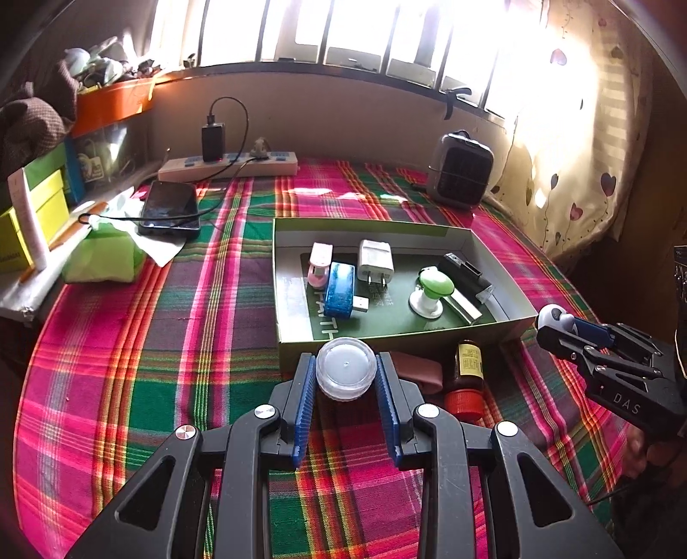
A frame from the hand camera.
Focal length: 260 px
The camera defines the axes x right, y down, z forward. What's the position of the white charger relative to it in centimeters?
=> (3.1, -3.0, 24.6)
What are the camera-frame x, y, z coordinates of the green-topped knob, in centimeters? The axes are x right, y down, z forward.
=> (7.4, 0.1, 21.3)
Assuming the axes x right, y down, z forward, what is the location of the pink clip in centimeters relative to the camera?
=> (-1.9, -2.3, 21.9)
